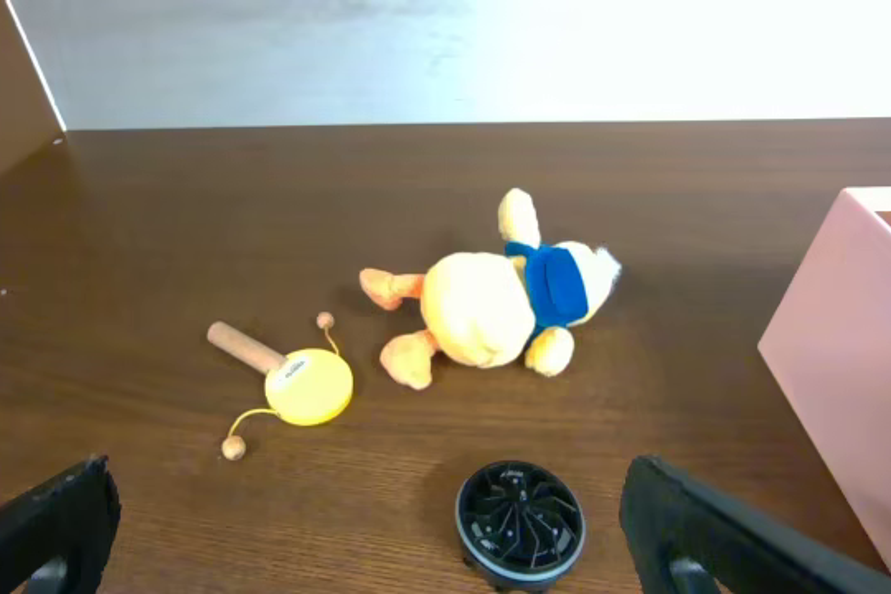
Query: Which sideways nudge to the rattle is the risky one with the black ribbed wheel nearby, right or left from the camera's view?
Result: right
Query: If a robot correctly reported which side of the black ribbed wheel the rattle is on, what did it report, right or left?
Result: left
